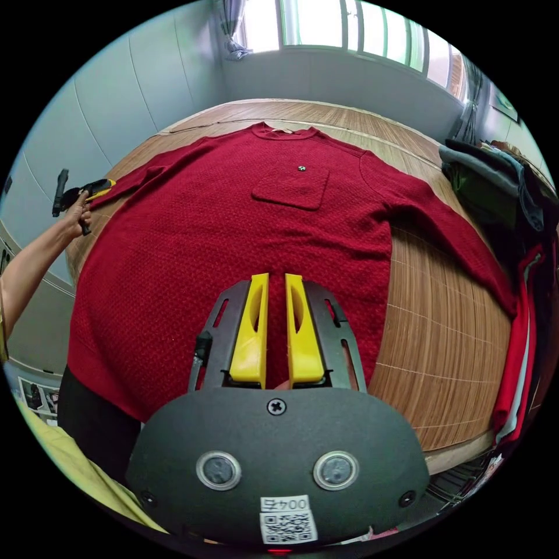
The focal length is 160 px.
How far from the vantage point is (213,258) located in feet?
0.621

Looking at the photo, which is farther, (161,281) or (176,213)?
(176,213)

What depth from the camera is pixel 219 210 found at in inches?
8.72

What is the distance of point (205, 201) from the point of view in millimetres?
232

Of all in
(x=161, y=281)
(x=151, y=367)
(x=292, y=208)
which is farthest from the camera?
(x=292, y=208)

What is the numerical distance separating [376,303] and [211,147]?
514 mm

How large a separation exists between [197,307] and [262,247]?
10.2 centimetres

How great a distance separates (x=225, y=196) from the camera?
234mm

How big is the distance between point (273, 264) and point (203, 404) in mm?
156

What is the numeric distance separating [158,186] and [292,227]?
34.8 cm

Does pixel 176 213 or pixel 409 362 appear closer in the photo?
pixel 409 362

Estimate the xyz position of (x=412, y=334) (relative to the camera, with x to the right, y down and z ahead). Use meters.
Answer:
(0.155, 0.060, 0.151)

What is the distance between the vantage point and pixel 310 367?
6.4 centimetres

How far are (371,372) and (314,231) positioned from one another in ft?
0.580

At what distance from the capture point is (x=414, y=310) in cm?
16.2

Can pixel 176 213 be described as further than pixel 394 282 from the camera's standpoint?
Yes

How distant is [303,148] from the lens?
30.1 centimetres

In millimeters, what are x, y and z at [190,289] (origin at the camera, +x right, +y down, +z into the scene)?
(-108, 6, 174)

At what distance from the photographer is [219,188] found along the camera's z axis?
244mm

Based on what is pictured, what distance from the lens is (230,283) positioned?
17.6cm

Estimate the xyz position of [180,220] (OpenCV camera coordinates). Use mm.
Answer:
(-162, -100, 218)

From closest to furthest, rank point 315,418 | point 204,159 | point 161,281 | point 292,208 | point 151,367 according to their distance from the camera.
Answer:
point 315,418 < point 151,367 < point 161,281 < point 292,208 < point 204,159

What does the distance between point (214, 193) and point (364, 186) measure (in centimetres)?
26.0
